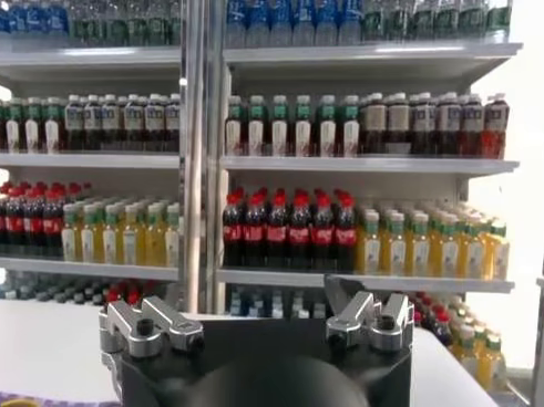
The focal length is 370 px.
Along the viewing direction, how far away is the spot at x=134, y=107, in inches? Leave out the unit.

47.1

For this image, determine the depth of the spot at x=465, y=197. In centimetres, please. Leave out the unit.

146.4

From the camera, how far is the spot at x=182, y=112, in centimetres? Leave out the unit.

103.5

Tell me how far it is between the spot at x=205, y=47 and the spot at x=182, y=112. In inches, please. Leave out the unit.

8.2

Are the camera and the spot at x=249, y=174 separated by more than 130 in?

no

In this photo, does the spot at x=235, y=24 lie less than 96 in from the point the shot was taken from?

yes

